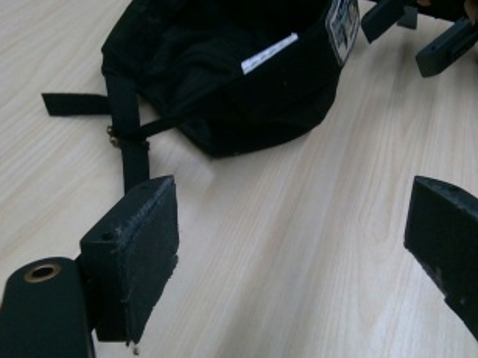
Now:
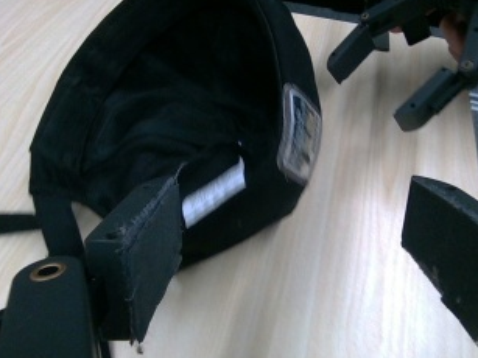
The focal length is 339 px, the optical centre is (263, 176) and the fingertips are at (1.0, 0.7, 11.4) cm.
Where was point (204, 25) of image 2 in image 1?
out of view
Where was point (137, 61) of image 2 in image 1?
[197, 0]
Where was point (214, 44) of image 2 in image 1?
out of view
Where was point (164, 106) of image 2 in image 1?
[215, 38]
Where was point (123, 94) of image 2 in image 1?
[179, 29]
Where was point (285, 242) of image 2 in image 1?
[310, 153]
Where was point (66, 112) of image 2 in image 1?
[133, 30]
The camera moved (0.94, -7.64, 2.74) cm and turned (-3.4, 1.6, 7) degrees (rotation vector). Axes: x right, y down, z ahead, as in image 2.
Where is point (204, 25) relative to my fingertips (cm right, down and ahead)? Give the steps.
Match in image 1: out of view, so can't triangulate
Estimated depth: about 25.2 cm
Right of the camera = (x - centre x) * depth / focal length = (204 - 263) * 25.2 / 339 = -4.4 cm
Down from the camera = (y - centre y) * depth / focal length = (25 - 176) * 25.2 / 339 = -11.2 cm
Offset = (right, down, depth) - fingertips = (-4.4, -11.2, 25.2) - (1.0, 0.7, 11.4) = (-5.4, -11.9, 13.8) cm
Would closing now pinch that exact spot? no
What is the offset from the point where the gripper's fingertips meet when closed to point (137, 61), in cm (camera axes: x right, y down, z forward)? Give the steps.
Match in image 1: (197, 0)
Lens distortion: small
Without the rotation = (197, 0) rotated by (3.4, -1.6, -7) degrees = (162, -17)
Shift in y = -17 - 61 = -78 px
Pixels from centre = -17 - 176 = -193 px
Depth = (focal length * move down - pixels from centre * move ahead) / shift = (339 * (-7.64) - (-193) * 2.74) / (-78) = (-2589.96 - (-528.82)) / (-78) = -2061.14 / (-78) = 26.4 cm
Right of the camera = (x - centre x) * depth / focal length = (137 - 263) * 26.4 / 339 = -9.8 cm
Down from the camera = (y - centre y) * depth / focal length = (61 - 176) * 26.4 / 339 = -9.0 cm
Offset = (right, down, depth) - fingertips = (-9.8, -9.0, 26.4) - (1.0, 0.7, 11.4) = (-10.8, -9.7, 15.0) cm
Would closing now pinch that exact spot? no
